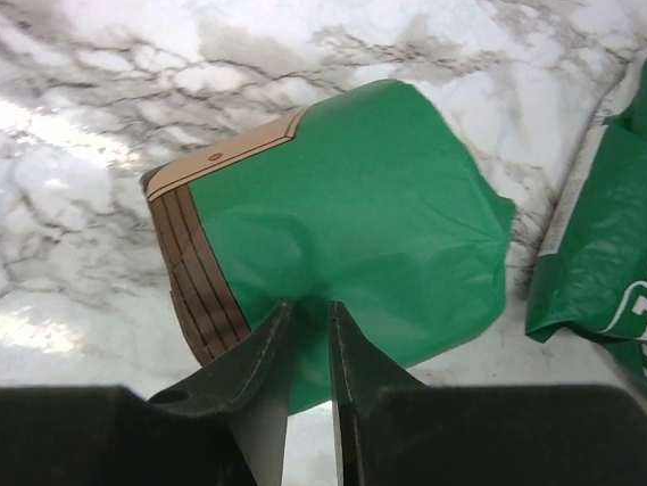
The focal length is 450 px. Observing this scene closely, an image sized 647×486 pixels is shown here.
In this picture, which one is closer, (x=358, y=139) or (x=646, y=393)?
(x=358, y=139)

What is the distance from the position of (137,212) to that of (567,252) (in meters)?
0.242

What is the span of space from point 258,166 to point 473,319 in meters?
0.092

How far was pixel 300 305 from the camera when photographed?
14.4 cm

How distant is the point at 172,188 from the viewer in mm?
150

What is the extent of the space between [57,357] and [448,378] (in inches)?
8.86

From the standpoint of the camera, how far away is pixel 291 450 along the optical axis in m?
0.257

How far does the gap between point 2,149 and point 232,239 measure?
14.0cm

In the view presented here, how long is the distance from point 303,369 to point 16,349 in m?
0.154

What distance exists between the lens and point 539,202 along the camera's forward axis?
11.79 inches

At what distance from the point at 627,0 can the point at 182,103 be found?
31.2 cm

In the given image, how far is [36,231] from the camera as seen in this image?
0.210 meters

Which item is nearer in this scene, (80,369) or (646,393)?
(80,369)

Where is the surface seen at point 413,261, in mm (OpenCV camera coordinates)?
(30, 6, 147)

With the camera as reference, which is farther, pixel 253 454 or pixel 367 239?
pixel 367 239

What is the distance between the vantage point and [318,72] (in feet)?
0.809

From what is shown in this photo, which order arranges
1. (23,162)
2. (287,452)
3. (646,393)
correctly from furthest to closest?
(646,393), (287,452), (23,162)

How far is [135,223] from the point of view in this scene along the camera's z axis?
0.732 feet

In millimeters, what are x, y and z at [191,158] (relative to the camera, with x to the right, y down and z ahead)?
(-47, -30, 160)

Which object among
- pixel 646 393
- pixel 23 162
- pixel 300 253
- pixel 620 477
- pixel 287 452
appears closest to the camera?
pixel 620 477

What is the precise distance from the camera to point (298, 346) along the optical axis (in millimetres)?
145

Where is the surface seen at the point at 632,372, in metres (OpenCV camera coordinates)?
(0.212, 0.089, 0.298)

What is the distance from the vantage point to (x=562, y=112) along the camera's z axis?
0.986 ft
